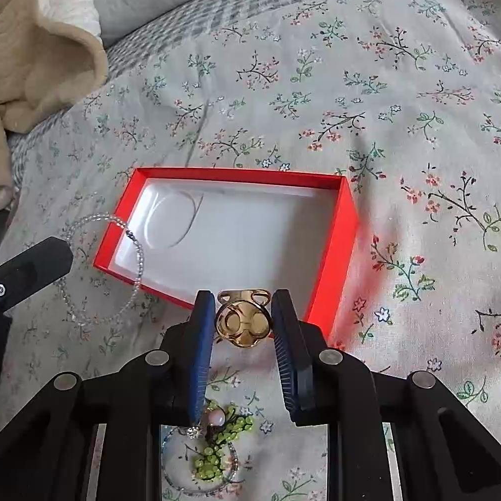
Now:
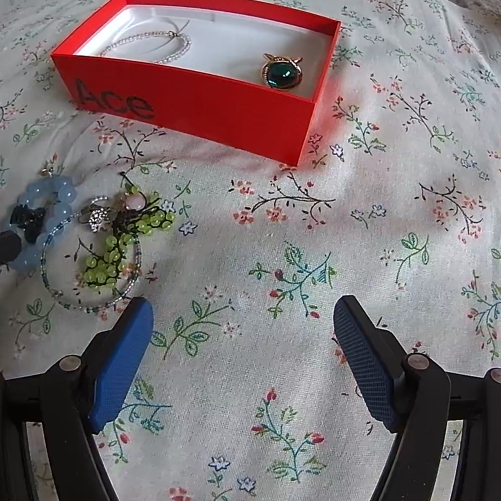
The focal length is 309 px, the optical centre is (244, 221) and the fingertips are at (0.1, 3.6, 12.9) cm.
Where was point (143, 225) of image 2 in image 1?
[229, 432]
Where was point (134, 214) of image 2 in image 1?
[219, 427]
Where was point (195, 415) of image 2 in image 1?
out of view
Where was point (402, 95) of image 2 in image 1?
[441, 189]
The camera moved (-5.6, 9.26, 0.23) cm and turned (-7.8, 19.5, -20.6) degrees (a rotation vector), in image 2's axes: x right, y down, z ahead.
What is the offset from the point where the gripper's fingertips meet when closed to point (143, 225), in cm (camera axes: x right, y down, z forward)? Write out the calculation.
In image 1: (229, 432)
Lens distortion: too large to triangulate
Estimated depth: about 15.9 cm
Right of the camera: about -5.4 cm
Down from the camera: about 0.2 cm
Offset = (right, down, depth) - fingertips = (-5.4, 0.2, 15.9) - (0.1, 3.6, 12.9) = (-5.5, -3.4, 3.0) cm
Between the fingers? no
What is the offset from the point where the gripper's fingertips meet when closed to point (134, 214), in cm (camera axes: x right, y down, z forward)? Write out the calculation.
In image 1: (219, 427)
Lens distortion: too large to triangulate
Estimated depth: about 15.9 cm
Right of the camera: about -5.9 cm
Down from the camera: about -0.4 cm
Offset = (right, down, depth) - fingertips = (-5.9, -0.4, 15.9) - (0.1, 3.6, 12.9) = (-6.0, -4.0, 3.0) cm
Between the fingers? no
